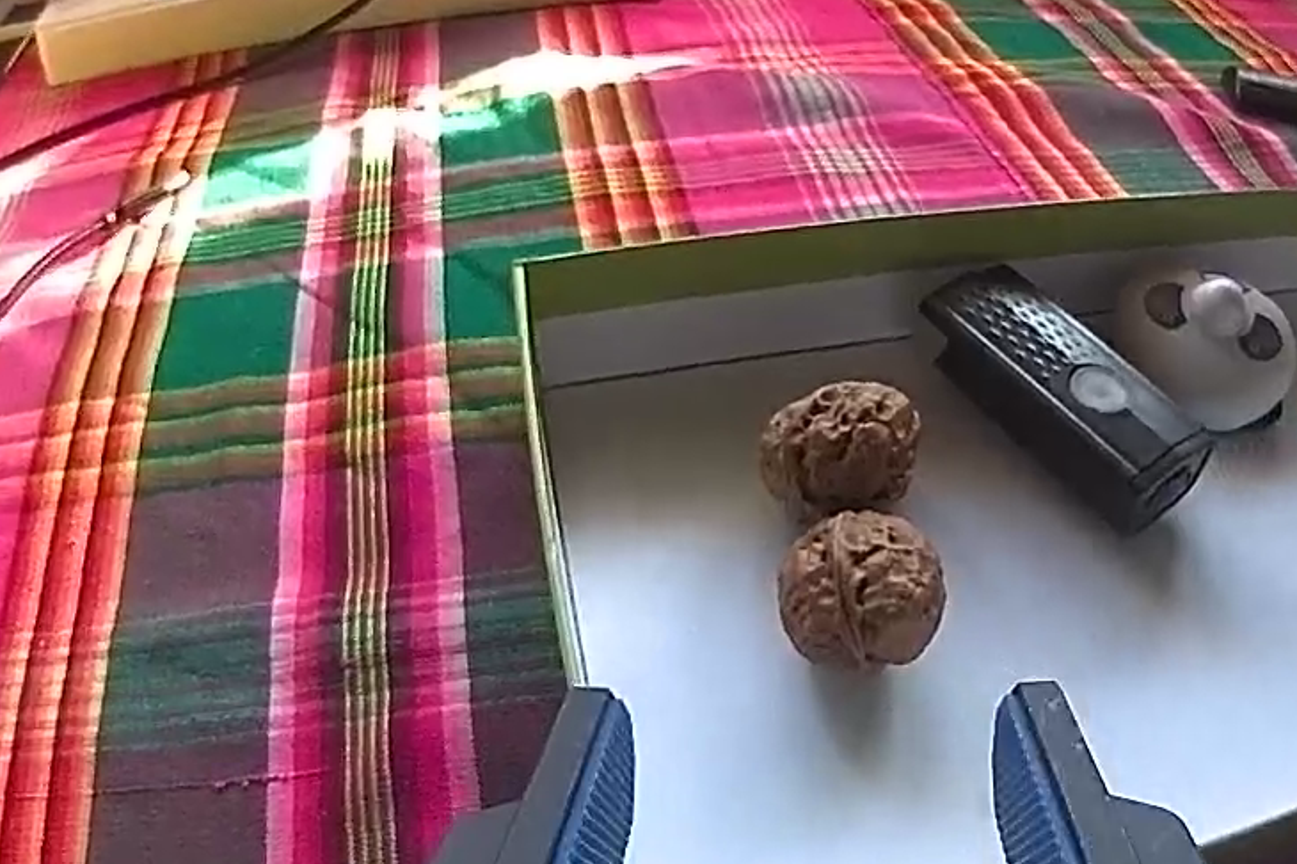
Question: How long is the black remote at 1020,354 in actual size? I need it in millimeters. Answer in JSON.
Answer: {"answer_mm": 67}

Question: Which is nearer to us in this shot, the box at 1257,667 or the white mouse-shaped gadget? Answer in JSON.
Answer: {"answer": "box"}

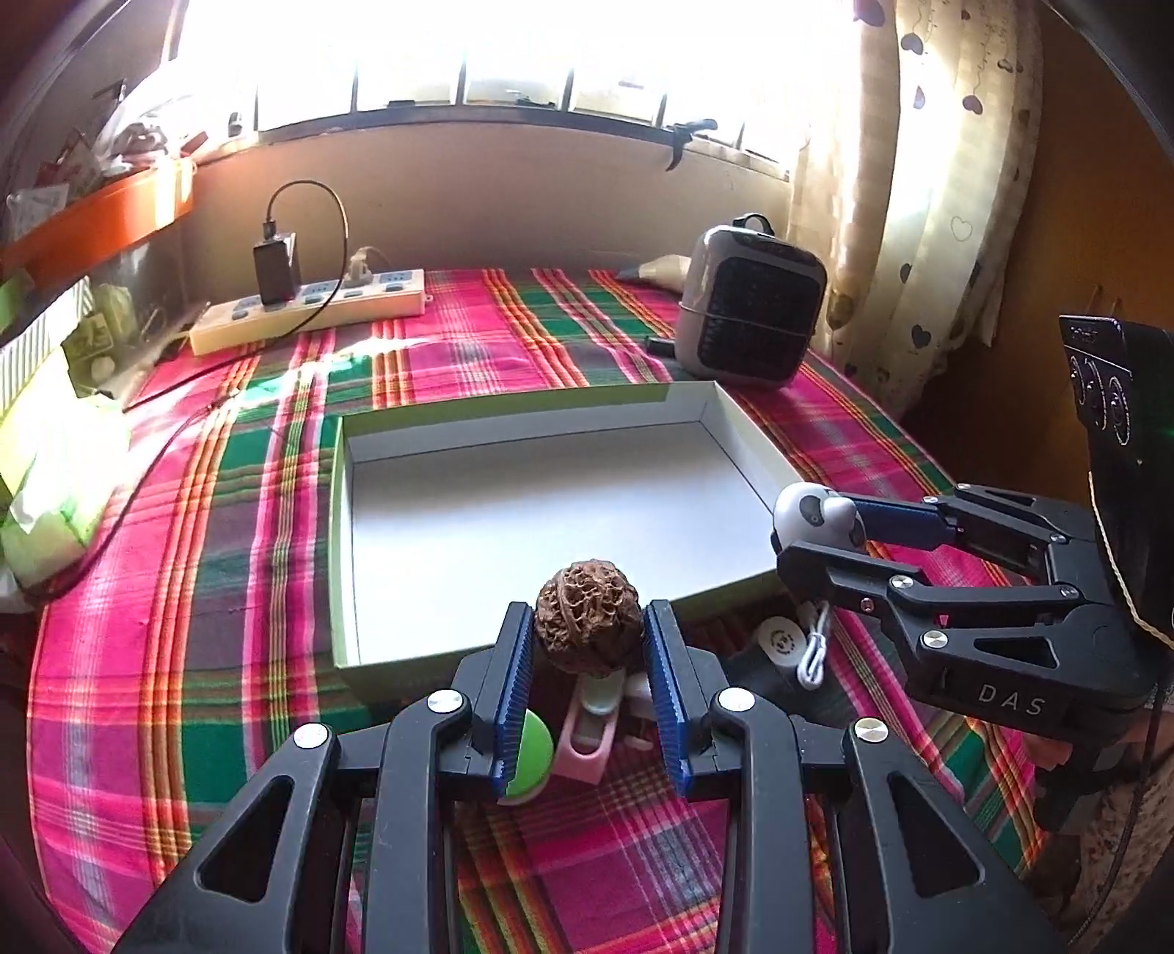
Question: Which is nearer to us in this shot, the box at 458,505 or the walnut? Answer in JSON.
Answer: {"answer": "walnut"}

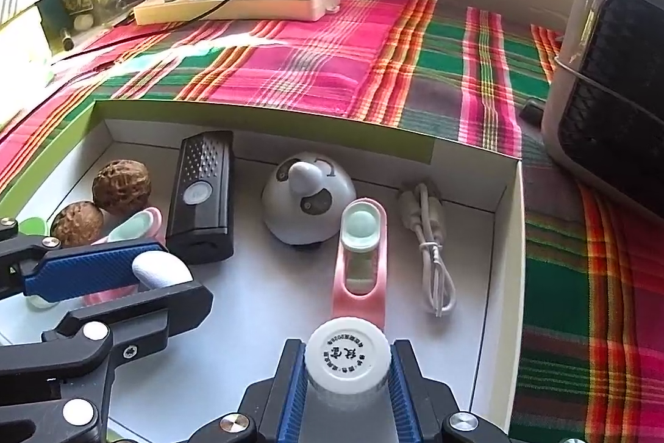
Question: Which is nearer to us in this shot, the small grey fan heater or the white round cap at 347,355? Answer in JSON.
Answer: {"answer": "white round cap"}

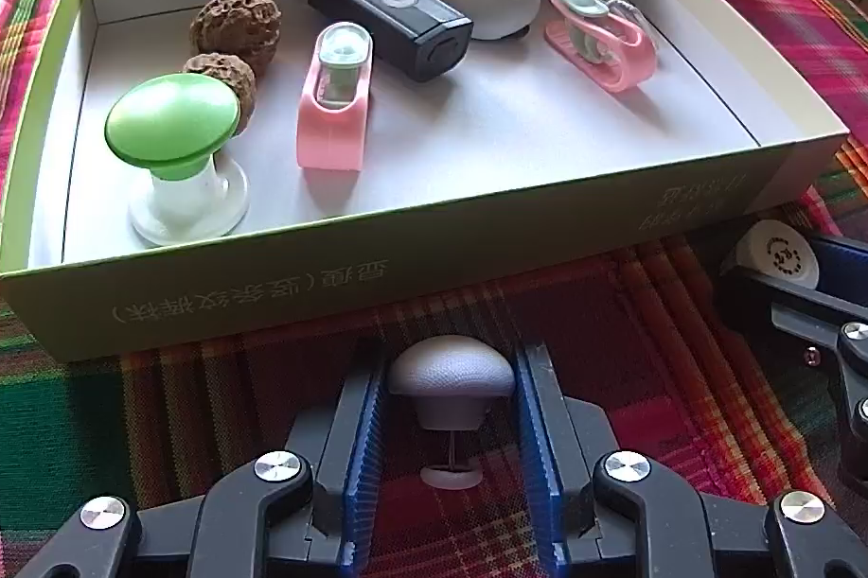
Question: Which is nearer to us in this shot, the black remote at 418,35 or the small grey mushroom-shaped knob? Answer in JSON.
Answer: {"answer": "small grey mushroom-shaped knob"}

